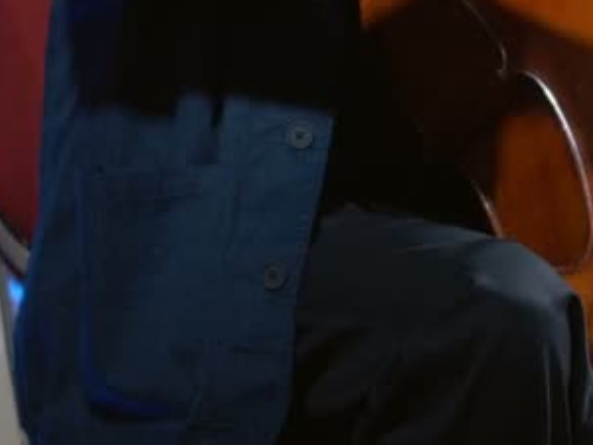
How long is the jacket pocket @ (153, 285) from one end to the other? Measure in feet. 0.6 ft.
